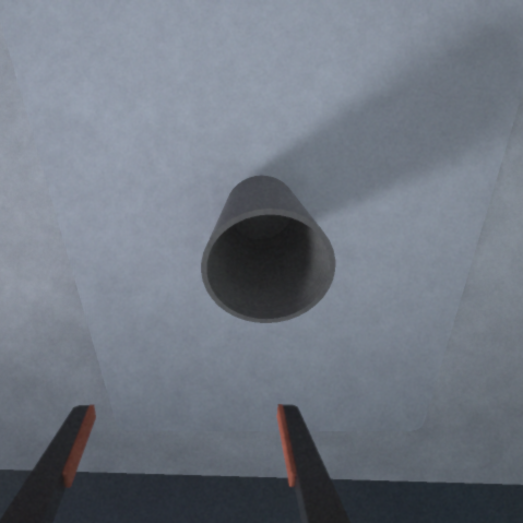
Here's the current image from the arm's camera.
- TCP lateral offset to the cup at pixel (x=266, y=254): right: 4.4 cm
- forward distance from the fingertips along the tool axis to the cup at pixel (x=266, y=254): 14.6 cm
